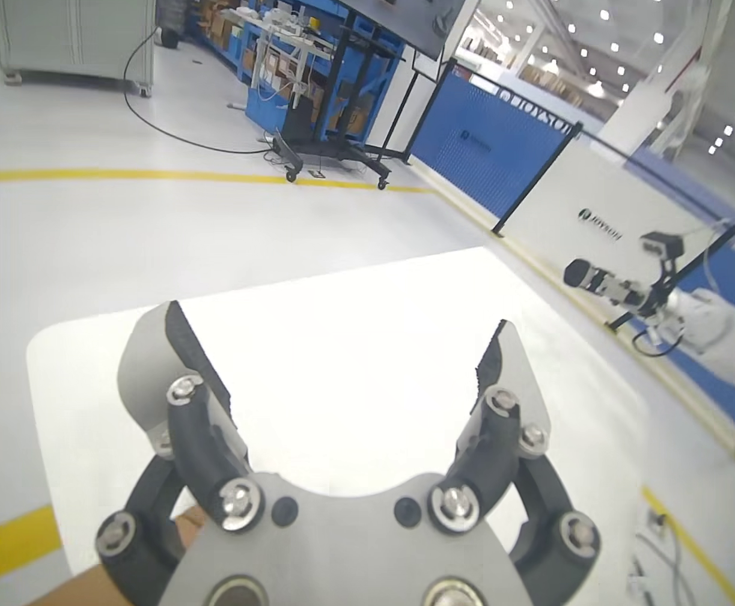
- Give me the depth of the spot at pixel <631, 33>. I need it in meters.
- 3.748 m.
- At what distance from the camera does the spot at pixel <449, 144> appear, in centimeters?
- 337.4 cm.
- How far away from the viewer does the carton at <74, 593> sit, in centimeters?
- 14.3 cm.
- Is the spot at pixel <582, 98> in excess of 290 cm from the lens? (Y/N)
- Y.
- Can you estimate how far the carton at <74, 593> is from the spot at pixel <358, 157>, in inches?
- 112.2 in.
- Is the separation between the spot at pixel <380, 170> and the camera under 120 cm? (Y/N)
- N.
